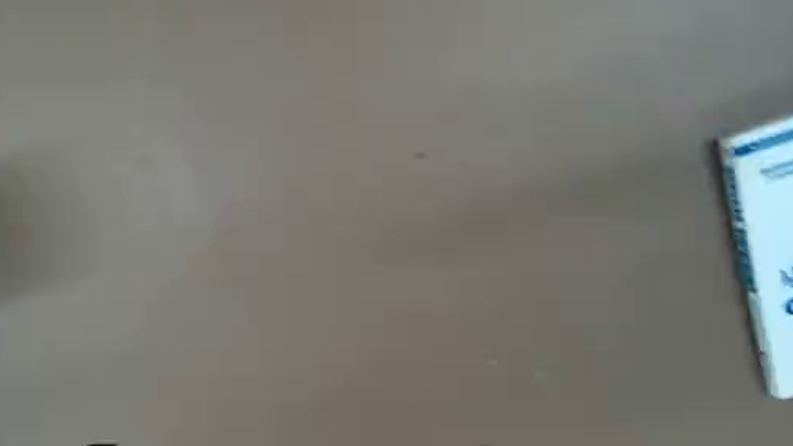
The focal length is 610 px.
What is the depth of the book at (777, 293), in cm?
53.2
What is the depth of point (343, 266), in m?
0.53
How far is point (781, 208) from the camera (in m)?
0.49
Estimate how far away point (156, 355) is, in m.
0.54
